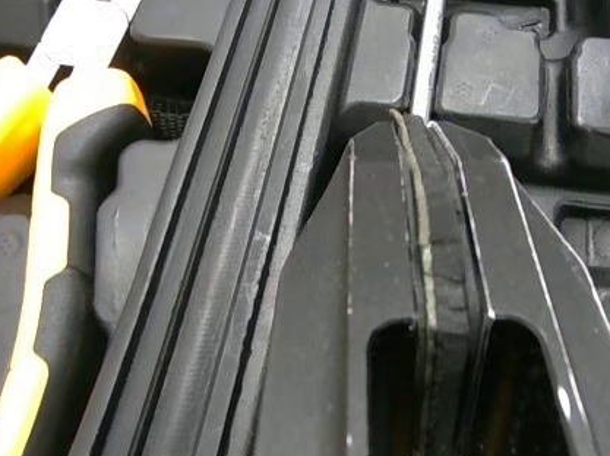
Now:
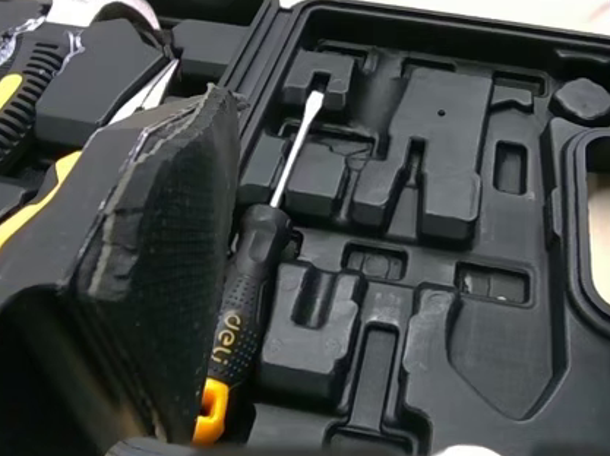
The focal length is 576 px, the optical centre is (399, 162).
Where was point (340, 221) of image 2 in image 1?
[546, 165]
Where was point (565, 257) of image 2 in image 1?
out of view
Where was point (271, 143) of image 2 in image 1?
[385, 17]
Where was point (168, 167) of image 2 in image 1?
on the gripper
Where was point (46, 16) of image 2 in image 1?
out of view
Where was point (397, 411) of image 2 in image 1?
out of view
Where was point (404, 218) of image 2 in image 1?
out of view
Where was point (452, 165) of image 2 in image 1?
out of view
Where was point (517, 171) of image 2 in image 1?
out of view
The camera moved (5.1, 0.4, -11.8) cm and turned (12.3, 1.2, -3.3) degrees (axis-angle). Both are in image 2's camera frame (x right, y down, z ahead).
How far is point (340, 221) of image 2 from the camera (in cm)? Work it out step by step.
Match in image 1: (546, 165)
Lens distortion: small
With the camera's turn undone = (546, 165) rotated by (-12.3, -1.2, 3.3) degrees = (533, 299)
Shift in x = 533 - 340 = 193 px
Pixels from centre = 533 - 399 = 134 px
Depth = (focal length × move right - pixels from centre × move ahead) / shift = (576 × 5.1 - 134 × (-11.8)) / 193 = (2937.6 - (-1581.2)) / 193 = 4518.8 / 193 = 23.4 cm
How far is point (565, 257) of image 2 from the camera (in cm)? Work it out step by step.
Match in image 1: out of view, so can't triangulate
Depth by eye ≈ 21.4 cm
